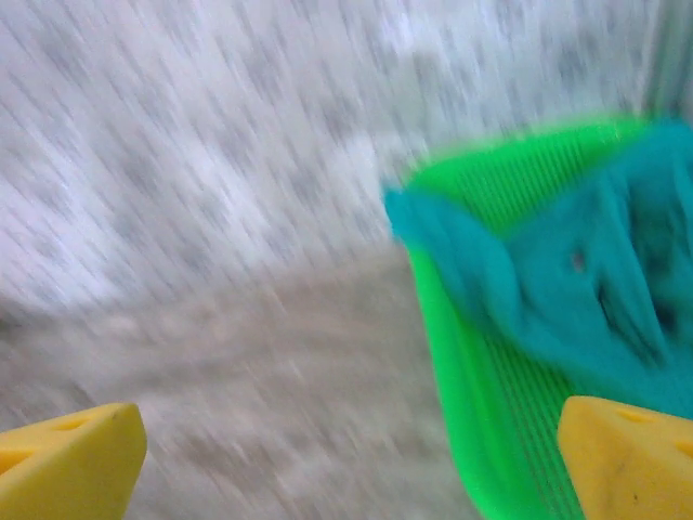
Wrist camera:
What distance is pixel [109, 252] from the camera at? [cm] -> The camera is 53.9 cm from pixel [109, 252].
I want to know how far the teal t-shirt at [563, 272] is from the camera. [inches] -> Roughly 13.9 in.
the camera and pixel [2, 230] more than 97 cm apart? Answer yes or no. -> No
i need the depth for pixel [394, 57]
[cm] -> Roughly 39.4 cm.
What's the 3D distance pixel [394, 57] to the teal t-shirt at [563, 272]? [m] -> Just about 0.246 m.
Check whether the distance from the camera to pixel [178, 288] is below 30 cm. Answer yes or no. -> No
